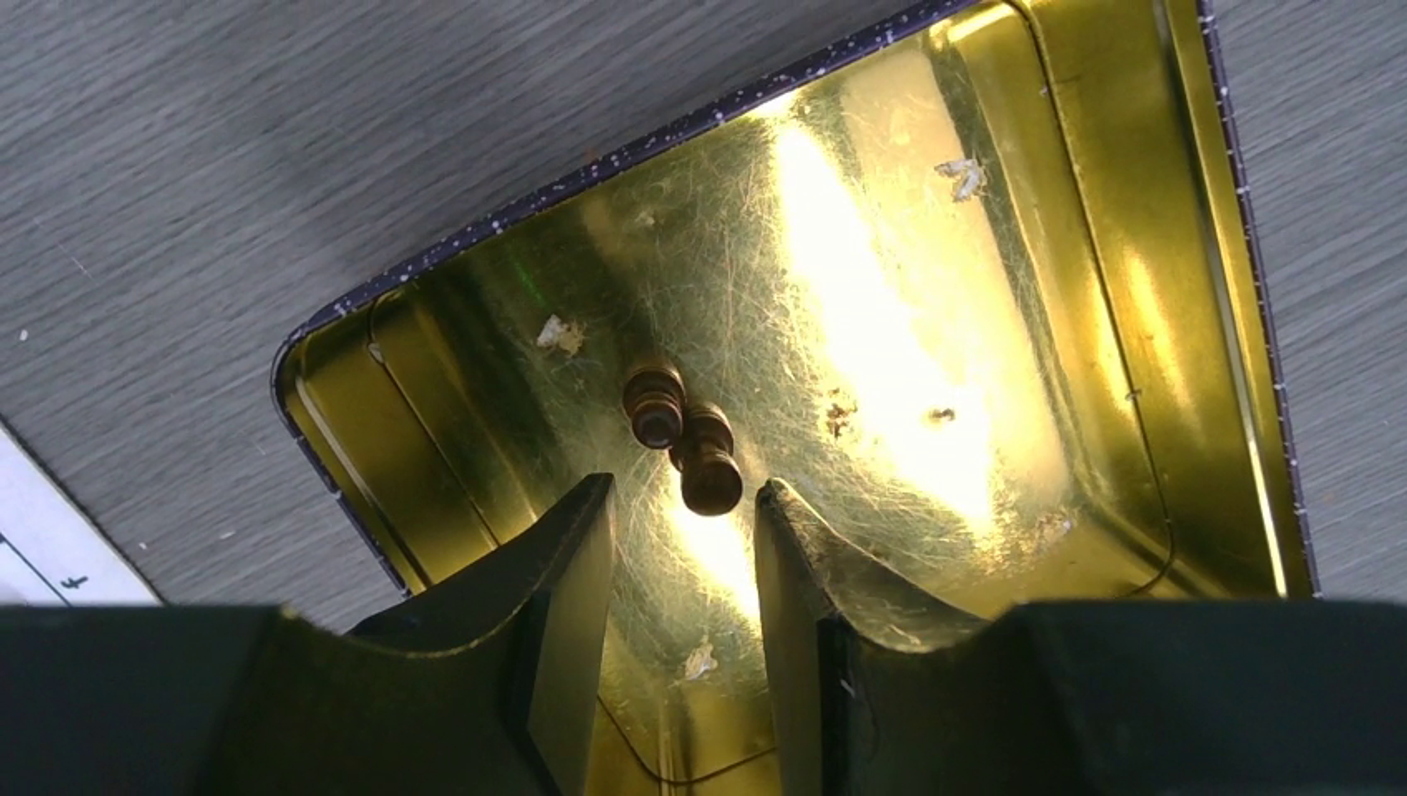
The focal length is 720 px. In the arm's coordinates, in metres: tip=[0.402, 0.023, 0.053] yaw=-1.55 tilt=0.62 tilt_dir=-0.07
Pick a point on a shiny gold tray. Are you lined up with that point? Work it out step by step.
Shiny gold tray: at (921, 249)
Going straight down, the gripper lands at: (678, 483)
Error right in the image ≈ 0.061 m
Error up in the image ≈ 0.048 m
Image right, in the arm's axes = (cos(yaw), sin(yaw)) = (cos(-1.55), sin(-1.55)) = (0.021, -1.000)
Image up, in the arm's axes = (-sin(yaw), cos(yaw)) = (1.000, 0.021)
Move = error right * image right + error up * image up = 0.061 * (0.021, -1.000) + 0.048 * (1.000, 0.021) = (0.049, -0.060) m
Goal = tip + move = (0.402, 0.023) + (0.049, -0.060) = (0.451, -0.037) m
Distance to move = sqrt(0.049^2 + (-0.060)^2) = 0.077 m
Lined up (within 0.02 m)? 0.077 >= 0.02, so no
